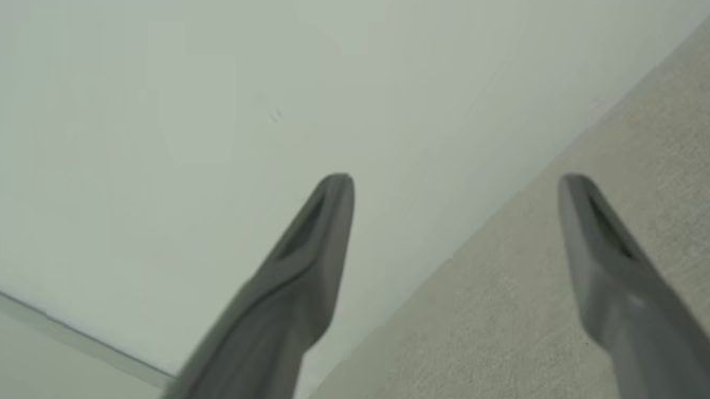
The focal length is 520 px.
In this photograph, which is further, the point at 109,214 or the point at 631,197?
the point at 109,214

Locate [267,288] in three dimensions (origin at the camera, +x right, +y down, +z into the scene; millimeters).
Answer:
(-13, 13, 84)

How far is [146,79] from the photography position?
2.382 feet

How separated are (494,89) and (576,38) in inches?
4.33

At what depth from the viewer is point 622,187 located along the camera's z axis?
0.314 meters

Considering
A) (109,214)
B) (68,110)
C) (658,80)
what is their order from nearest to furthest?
(658,80) → (68,110) → (109,214)

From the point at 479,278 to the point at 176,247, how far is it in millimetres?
618

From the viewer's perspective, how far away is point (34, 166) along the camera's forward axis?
2.911 feet

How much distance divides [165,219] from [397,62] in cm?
47.8

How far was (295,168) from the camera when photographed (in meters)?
0.749

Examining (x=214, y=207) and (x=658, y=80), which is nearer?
(x=658, y=80)

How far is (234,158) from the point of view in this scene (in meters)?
0.767

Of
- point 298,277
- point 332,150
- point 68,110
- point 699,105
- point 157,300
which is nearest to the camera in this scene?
point 298,277

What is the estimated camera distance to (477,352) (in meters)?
0.372

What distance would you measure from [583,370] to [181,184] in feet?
2.252

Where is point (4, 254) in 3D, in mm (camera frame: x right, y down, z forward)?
(-631, 97, 1059)

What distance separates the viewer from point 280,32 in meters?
0.630

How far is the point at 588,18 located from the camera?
0.513 m

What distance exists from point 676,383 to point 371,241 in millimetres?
734

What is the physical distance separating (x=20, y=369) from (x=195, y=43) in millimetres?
743

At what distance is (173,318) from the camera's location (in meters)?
1.040

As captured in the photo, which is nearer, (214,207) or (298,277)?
(298,277)

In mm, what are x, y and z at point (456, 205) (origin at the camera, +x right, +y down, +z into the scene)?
(140, 8, 710)
